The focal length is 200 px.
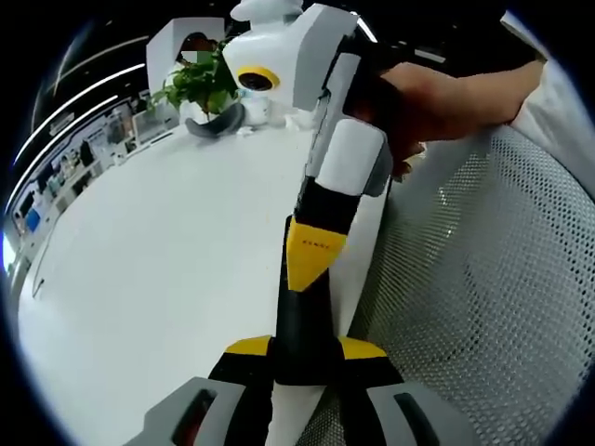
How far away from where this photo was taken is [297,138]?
1.297 ft

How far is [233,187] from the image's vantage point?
0.850 ft

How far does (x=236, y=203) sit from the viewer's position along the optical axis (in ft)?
0.758

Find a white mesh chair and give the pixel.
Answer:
(493, 279)

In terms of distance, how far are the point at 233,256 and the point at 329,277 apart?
0.089m

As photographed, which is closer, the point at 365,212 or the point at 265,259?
the point at 265,259

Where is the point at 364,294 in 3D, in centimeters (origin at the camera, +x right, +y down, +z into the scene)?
(4.9, 4.8, 16.1)

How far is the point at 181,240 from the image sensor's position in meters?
0.188

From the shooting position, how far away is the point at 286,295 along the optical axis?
118 mm

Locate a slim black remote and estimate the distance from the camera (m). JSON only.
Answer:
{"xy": [305, 321], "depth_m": 0.106}

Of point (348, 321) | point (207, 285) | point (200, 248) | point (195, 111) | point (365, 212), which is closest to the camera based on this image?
point (348, 321)

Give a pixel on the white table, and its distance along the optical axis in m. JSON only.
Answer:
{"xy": [167, 251], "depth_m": 0.177}

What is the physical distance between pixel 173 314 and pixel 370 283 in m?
0.177

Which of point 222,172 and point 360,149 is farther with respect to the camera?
point 222,172

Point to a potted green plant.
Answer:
(200, 84)

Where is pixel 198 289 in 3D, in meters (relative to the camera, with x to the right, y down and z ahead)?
(-0.095, 0.044, 0.148)

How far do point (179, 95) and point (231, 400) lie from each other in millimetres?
662

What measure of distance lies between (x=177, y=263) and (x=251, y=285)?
8.9 centimetres

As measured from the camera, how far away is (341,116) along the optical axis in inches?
2.49

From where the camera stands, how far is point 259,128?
0.480m

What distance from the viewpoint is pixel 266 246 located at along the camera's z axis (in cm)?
18.2
